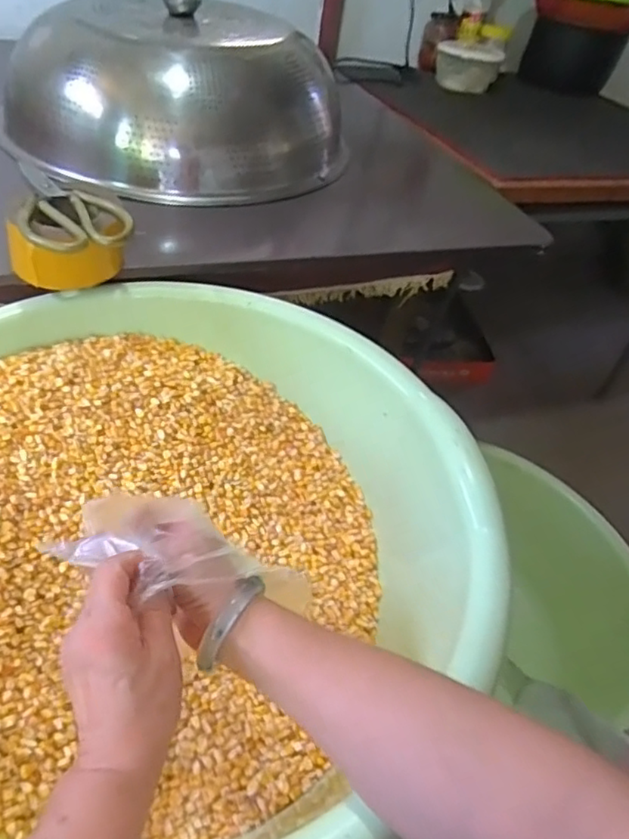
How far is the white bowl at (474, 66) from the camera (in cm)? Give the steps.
Opposite edges: (435, 61), (503, 61)
Real span ≈ 16.3 cm
Span in pixels = 503 - 435 = 68 px
Focal length ≈ 600 px
Distance from the camera = focal length × real span / span in pixels = 600 × 16.3 / 68 = 143.8 cm
